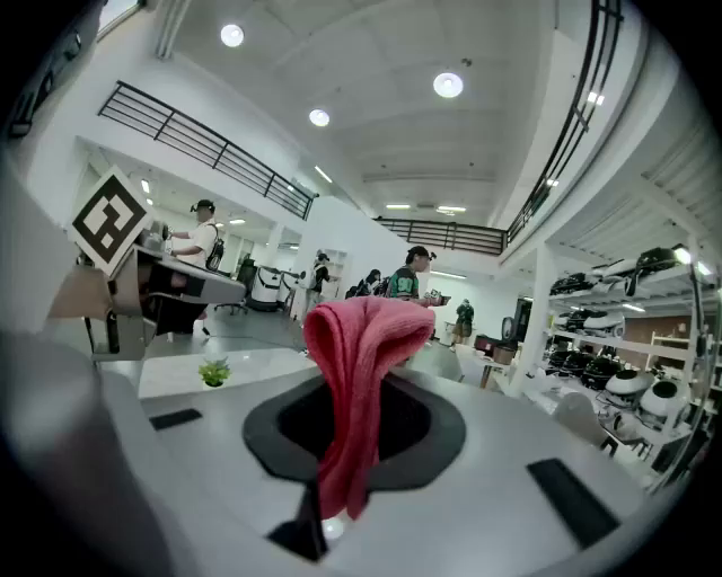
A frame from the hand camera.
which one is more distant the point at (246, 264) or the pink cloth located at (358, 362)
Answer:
the point at (246, 264)
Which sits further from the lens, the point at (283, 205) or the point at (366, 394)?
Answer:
the point at (283, 205)
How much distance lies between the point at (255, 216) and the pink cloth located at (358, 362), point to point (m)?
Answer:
5.03 m
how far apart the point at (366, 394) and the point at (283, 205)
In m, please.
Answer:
5.24 m
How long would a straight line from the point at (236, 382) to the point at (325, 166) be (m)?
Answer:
6.19 m
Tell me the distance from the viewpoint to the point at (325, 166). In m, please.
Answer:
4.95 m
